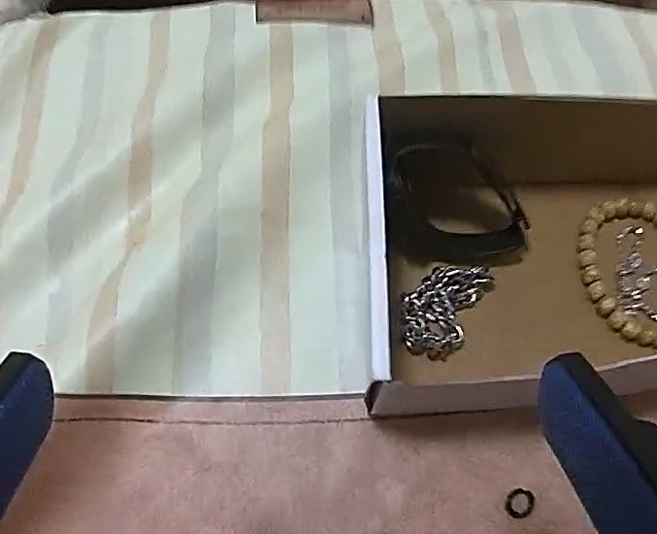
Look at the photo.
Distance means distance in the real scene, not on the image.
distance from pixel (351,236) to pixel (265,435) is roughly 10 cm
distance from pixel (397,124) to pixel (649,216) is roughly 15 cm
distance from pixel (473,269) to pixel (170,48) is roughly 23 cm
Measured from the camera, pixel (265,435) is 25 cm away.
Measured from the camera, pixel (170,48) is 34 cm away.
